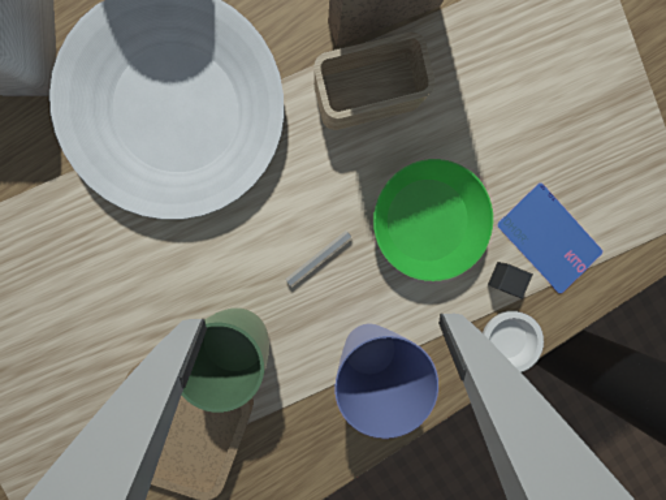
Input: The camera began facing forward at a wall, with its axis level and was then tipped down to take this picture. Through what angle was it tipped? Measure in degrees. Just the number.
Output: 85
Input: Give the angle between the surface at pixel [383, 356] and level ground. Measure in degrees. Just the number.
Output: 0
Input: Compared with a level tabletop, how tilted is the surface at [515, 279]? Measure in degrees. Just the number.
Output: 0
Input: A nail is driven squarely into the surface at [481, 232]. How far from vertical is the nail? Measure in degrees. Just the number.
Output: 56
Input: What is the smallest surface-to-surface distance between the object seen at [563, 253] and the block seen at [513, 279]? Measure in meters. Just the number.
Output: 0.01
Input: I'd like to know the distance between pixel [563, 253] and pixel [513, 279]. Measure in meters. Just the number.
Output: 0.06
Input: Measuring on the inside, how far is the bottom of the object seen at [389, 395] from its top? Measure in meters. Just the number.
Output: 0.08
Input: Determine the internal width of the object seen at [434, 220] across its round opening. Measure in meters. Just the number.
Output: 0.09
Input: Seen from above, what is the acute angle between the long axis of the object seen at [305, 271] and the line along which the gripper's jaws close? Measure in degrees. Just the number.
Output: 38
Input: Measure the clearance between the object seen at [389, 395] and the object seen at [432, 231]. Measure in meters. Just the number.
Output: 0.05
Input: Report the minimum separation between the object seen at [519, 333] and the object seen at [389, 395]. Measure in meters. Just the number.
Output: 0.07
